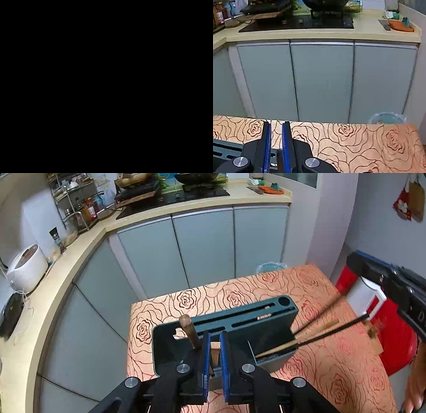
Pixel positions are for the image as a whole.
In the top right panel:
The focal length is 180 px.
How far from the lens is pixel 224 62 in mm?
1058

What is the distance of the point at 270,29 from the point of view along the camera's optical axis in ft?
3.444

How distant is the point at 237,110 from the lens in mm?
1240

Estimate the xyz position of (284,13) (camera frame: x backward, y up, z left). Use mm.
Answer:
(-1225, 536, 237)

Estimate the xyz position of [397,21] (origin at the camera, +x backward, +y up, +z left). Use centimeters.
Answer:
(-102.7, 40.1, -51.9)

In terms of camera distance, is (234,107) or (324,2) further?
(234,107)

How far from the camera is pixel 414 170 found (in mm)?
363

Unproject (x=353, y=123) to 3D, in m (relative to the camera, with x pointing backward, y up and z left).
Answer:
(-1.256, -0.258, -0.247)

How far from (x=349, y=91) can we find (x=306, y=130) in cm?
67.7

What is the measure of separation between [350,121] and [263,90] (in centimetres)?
65.7

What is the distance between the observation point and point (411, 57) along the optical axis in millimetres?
934

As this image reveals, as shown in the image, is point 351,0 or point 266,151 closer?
point 266,151

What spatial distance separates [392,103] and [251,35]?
3.279ft

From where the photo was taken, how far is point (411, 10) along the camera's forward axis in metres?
0.970

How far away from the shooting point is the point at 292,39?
99.0cm

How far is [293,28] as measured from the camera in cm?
102.0

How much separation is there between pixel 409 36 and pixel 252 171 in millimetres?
1012

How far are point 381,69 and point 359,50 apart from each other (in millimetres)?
176

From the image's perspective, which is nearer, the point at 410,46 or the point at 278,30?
the point at 410,46

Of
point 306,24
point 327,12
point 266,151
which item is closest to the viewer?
point 266,151

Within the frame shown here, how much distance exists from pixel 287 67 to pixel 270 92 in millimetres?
261

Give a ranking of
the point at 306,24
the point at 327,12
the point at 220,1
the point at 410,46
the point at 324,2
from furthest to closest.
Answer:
1. the point at 220,1
2. the point at 327,12
3. the point at 306,24
4. the point at 324,2
5. the point at 410,46

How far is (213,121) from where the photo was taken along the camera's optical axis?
1.676 ft
